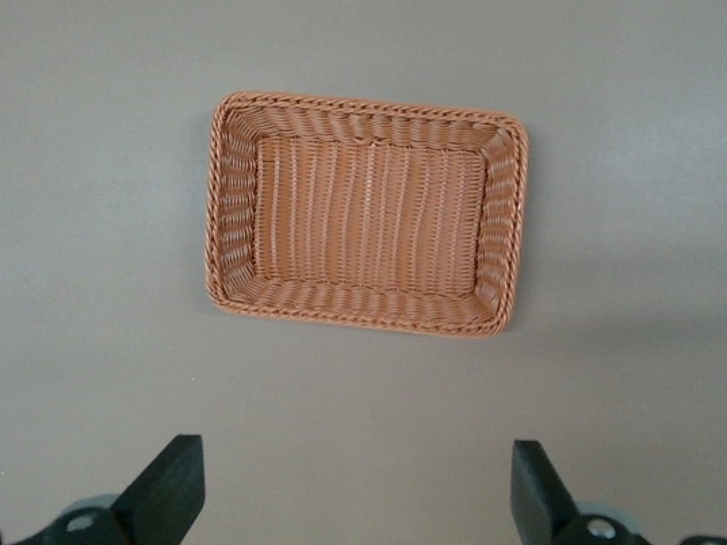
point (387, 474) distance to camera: 66.5 centimeters.
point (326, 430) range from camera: 66.6 centimeters.
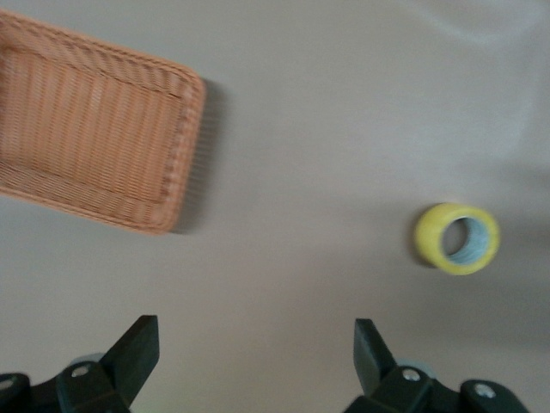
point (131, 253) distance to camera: 55.1 centimeters.
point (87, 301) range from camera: 56.2 centimeters.
